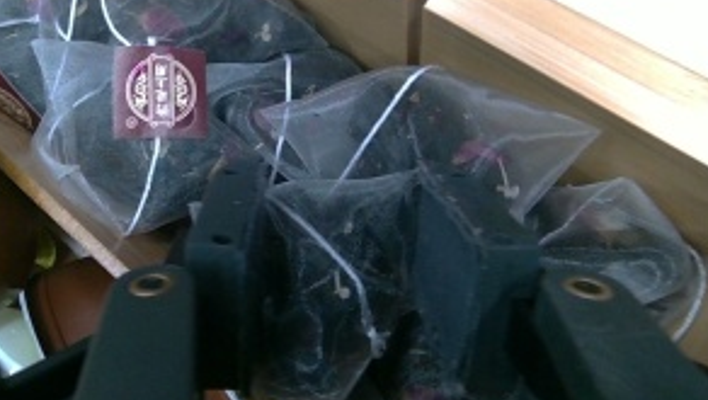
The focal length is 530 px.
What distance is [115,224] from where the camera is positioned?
0.318 ft

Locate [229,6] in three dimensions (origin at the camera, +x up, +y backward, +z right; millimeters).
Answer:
(42, -111, -27)

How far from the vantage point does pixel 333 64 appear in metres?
0.123

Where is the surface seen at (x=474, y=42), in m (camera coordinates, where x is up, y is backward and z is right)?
(0.027, -0.092, 0.020)

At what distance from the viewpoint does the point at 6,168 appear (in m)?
0.093

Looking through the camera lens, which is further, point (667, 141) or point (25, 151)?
point (25, 151)

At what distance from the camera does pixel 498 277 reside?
0.236 ft

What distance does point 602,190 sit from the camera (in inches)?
3.78

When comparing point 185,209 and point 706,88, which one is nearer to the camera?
point 706,88

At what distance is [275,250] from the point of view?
0.085 metres

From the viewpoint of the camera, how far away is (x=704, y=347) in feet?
0.298

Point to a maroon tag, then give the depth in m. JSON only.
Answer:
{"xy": [161, 90], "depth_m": 0.109}

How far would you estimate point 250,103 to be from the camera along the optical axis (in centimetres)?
11.7

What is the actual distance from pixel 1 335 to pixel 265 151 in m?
0.072

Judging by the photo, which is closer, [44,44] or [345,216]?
[345,216]

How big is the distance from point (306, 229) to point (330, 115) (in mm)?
32
